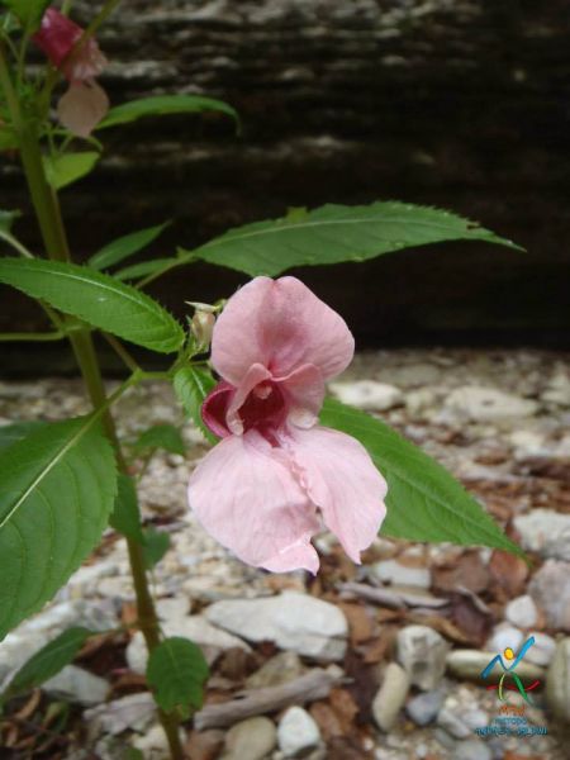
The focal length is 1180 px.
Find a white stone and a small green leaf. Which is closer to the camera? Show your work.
White stone: at (286, 623), depth ~ 29.3 cm
Small green leaf: at (335, 236), depth ~ 22.3 cm
Depths: 22.3 < 29.3
Closer to the camera: small green leaf
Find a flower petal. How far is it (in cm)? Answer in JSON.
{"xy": [279, 331], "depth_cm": 16.2}
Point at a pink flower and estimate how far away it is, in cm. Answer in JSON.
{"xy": [283, 435], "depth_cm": 16.5}
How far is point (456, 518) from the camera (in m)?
0.18
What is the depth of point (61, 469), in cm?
18.1
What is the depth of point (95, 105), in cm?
24.5
